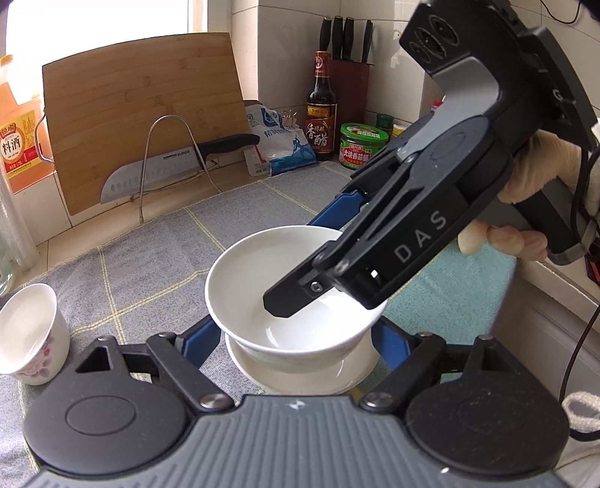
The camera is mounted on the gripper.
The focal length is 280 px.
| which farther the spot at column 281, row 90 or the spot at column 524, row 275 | the spot at column 281, row 90 |
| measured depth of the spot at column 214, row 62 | 16.4 inches |
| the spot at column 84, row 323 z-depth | 9.2 inches |
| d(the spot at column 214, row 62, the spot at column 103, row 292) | 16.8 inches |
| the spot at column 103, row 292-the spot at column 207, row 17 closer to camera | the spot at column 103, row 292 |
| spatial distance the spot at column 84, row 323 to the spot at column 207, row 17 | 24.7 inches |
